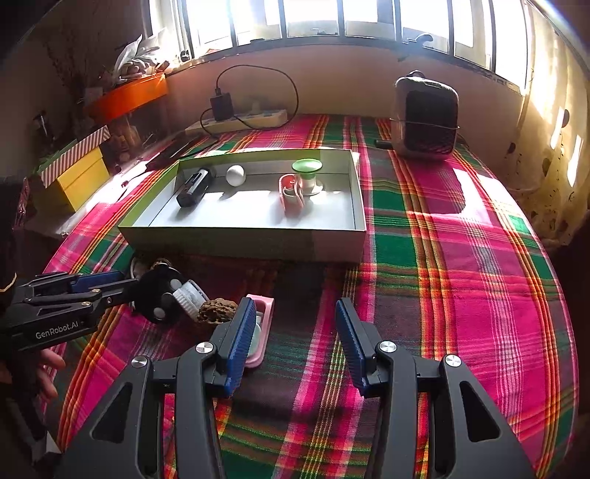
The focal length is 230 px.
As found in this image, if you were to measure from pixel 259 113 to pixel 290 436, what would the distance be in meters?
0.573

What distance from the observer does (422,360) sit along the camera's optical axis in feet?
0.229

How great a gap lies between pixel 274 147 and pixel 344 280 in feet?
0.923

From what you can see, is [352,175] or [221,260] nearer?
[221,260]

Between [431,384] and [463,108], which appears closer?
[431,384]

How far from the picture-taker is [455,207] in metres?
0.222

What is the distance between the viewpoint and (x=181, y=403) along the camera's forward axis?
4.8 centimetres

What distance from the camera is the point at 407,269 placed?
0.562 feet

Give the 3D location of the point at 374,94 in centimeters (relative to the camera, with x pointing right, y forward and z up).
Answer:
(20.1, 44.4, 38.1)

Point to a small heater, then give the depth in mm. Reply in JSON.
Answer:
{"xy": [423, 118], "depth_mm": 255}

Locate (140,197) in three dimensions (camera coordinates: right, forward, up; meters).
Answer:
(-0.254, 0.309, 0.083)

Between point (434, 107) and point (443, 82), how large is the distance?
28.3 centimetres

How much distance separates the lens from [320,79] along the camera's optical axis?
450 mm

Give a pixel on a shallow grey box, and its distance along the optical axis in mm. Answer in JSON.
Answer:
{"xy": [240, 240], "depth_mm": 176}

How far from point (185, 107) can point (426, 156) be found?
0.670m

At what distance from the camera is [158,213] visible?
25.6 cm

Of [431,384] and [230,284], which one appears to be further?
[230,284]

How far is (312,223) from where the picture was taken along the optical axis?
21.8 centimetres

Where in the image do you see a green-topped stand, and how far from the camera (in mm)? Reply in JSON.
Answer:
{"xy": [306, 172], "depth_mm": 228}

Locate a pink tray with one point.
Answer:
[260, 331]

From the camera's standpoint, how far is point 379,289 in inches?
6.37
